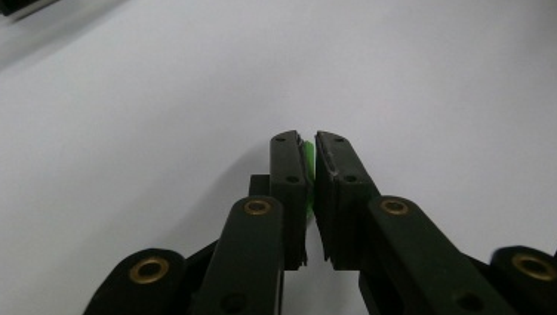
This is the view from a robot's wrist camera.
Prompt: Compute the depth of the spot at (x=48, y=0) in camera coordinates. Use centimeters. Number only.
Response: 12.2

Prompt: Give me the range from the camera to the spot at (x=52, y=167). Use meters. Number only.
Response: 0.102

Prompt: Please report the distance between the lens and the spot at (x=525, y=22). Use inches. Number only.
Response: 6.3

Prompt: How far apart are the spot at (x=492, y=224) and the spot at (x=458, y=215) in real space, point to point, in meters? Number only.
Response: 0.014

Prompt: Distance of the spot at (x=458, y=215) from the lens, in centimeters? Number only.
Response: 11.8

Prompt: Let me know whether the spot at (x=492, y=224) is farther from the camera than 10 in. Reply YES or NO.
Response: NO

